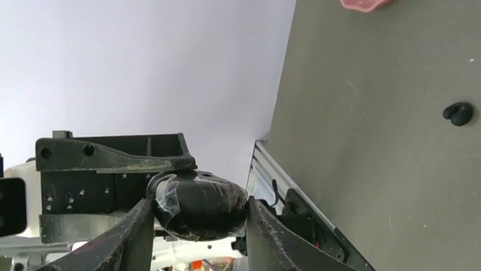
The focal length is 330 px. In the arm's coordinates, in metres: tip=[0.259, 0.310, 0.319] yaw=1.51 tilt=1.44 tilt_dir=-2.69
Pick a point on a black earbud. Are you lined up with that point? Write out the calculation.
Black earbud: pixel (459, 112)
Where the gripper would land if it went straight down: right of the image
Error right in the image ≈ -0.091 m
Error up in the image ≈ 0.099 m
Image right, in the arm's axes = (cos(yaw), sin(yaw)) = (cos(1.51), sin(1.51)) = (0.061, 0.998)
Image up, in the arm's axes = (-sin(yaw), cos(yaw)) = (-0.998, 0.061)
Move = error right × image right + error up × image up = -0.091 × (0.061, 0.998) + 0.099 × (-0.998, 0.061) = (-0.104, -0.085) m
New position = tip + move = (0.259, 0.310) + (-0.104, -0.085) = (0.155, 0.225) m
Distance to move = √((-0.104)² + (-0.085)²) = 0.134 m
Lined up (within 0.02 m)? 0.134 ≥ 0.02, so no
